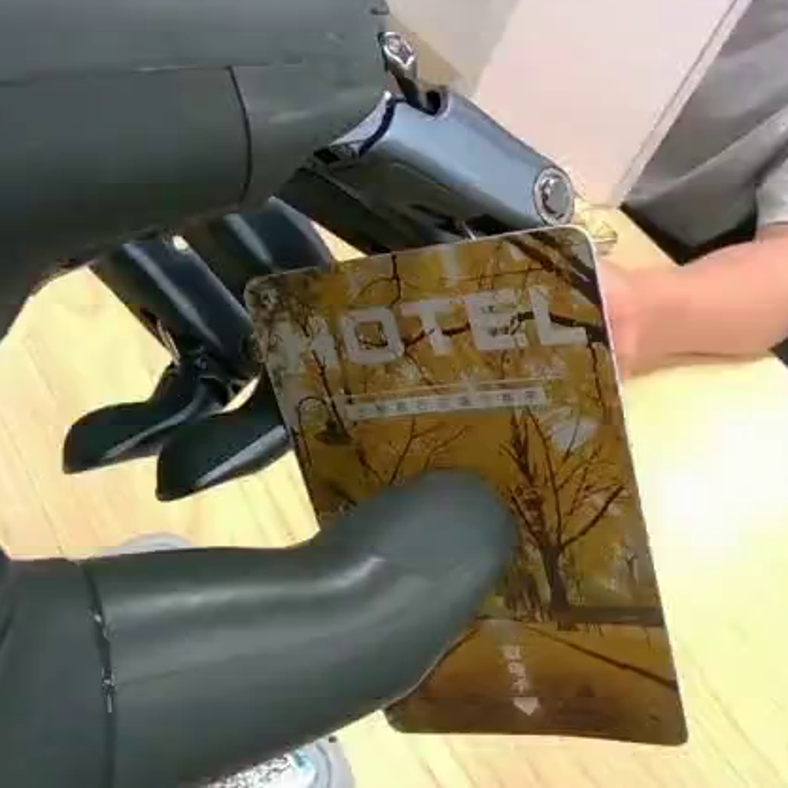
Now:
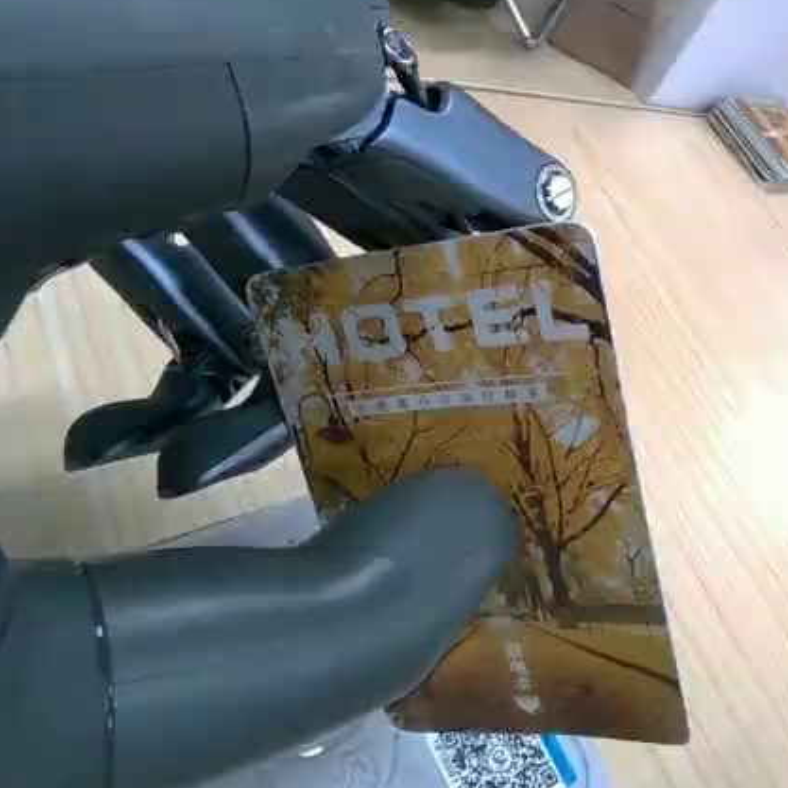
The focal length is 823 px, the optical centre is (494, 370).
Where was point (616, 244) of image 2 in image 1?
hidden
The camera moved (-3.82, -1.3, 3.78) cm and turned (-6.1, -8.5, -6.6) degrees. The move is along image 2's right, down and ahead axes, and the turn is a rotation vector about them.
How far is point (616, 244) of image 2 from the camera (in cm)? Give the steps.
Match in image 1: hidden, so can't triangulate
Estimated depth ≈ 34.9 cm
